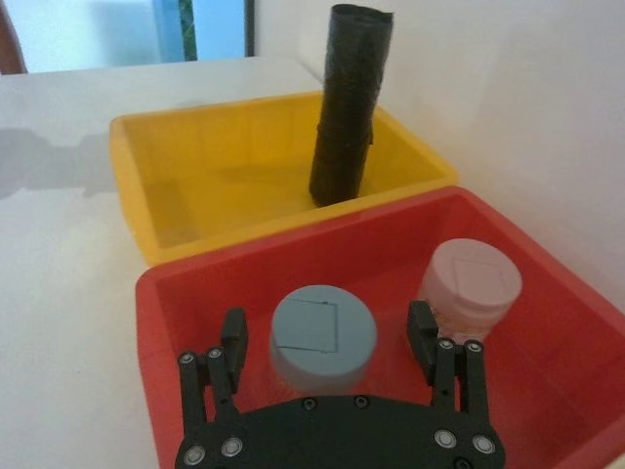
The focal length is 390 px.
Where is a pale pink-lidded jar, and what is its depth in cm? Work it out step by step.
Location: (468, 284)
Edges: (430, 260), (502, 316)
Span in the image = √((502 - 430)² + (316 - 260)²) = 91 px
Actual span ≈ 4.7 cm
Distance from the camera = focal length × actual span / span in the image = 390 × 4.7 / 91 = 20.1 cm
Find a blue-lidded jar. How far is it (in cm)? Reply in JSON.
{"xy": [322, 332], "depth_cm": 17.7}
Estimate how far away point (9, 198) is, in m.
0.34
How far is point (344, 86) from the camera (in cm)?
27.5
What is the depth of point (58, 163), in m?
0.37
